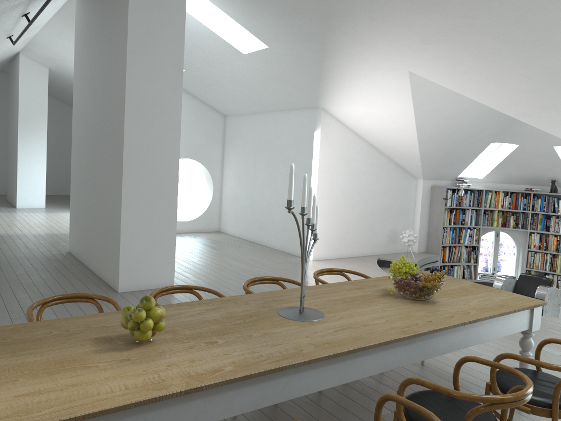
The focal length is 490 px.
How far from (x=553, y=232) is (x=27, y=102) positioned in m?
13.0

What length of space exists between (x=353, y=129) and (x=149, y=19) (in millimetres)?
4106

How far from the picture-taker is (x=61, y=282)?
6104 mm

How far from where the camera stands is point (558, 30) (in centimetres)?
430

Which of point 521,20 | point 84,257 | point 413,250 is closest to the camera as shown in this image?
point 521,20

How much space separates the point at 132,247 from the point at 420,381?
4341mm

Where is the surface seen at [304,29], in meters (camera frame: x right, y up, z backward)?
(0.30, 2.05, -5.99)

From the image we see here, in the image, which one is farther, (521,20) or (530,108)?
(530,108)

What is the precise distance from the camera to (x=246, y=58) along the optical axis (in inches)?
295

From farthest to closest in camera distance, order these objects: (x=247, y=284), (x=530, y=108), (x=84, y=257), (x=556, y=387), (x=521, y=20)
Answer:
(x=84, y=257) > (x=530, y=108) > (x=521, y=20) > (x=247, y=284) > (x=556, y=387)

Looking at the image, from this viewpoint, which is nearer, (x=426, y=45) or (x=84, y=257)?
(x=426, y=45)

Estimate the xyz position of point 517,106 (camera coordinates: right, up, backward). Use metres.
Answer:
(2.80, 1.06, -5.74)

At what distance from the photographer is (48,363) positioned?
1968mm

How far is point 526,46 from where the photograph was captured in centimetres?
467

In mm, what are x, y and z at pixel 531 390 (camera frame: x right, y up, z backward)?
(1115, -864, -2156)

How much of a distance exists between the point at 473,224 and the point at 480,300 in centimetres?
708

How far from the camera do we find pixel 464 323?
284 centimetres

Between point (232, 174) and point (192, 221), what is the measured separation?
1.37 m

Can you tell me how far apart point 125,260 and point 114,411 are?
14.2ft

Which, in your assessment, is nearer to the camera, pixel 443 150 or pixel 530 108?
pixel 530 108

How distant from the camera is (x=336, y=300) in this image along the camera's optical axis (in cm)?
312

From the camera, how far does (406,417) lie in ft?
7.79

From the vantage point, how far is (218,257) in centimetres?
814
